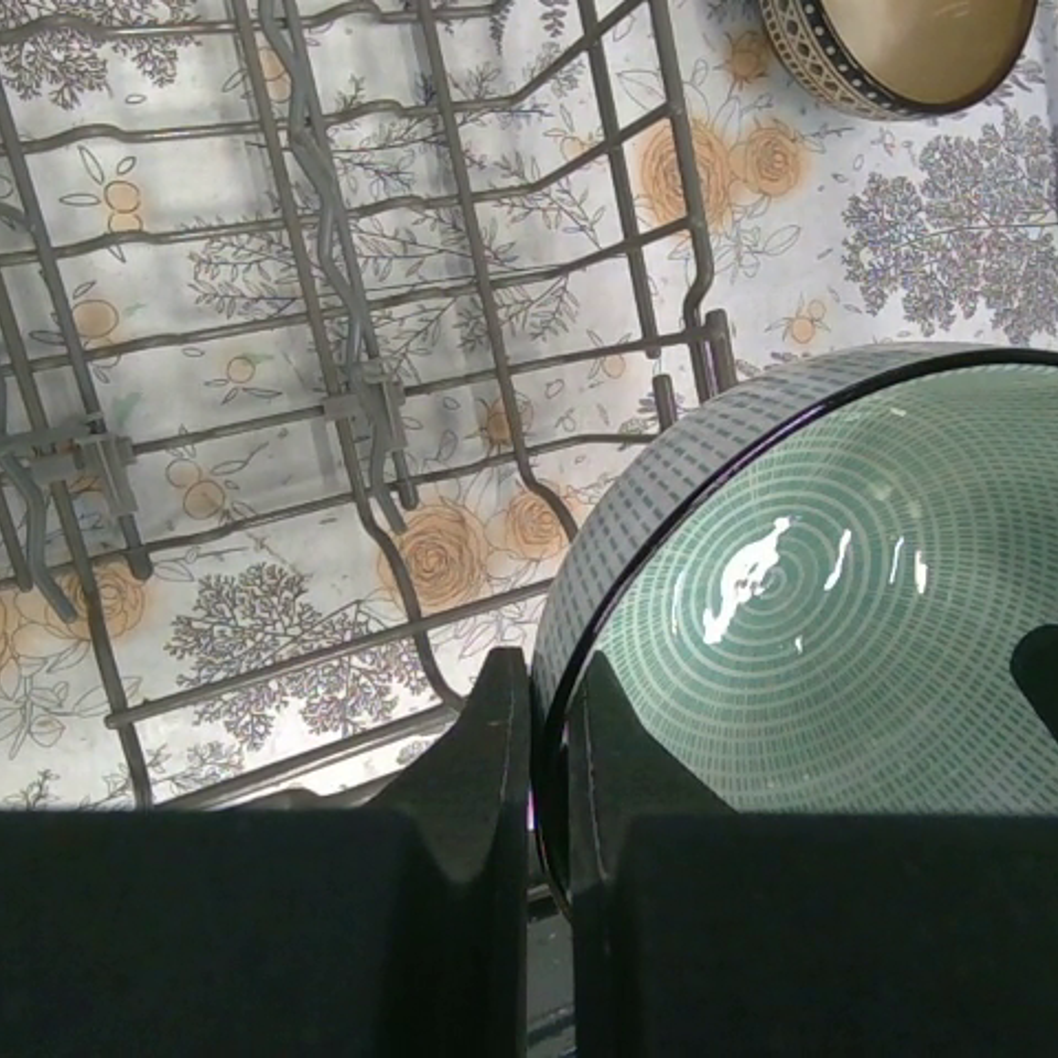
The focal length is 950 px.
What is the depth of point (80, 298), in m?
0.27
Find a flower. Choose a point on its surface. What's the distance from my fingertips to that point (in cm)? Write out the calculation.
Where the fingertips would meet: pixel (559, 659), depth ≈ 14.9 cm
Flower: pixel (441, 541), depth ≈ 32.9 cm
Ahead = object depth - fingertip depth = 32.9 - 14.9 = 18.0 cm
Right of the fingertips ≈ -4.3 cm
Down from the fingertips ≈ -1.8 cm
Total distance = √(ahead² + right² + down²) = √(18.0² + (-4.3)² + (-1.8)²) = 18.6 cm
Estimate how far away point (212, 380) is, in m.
0.29
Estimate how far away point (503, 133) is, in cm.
32.4
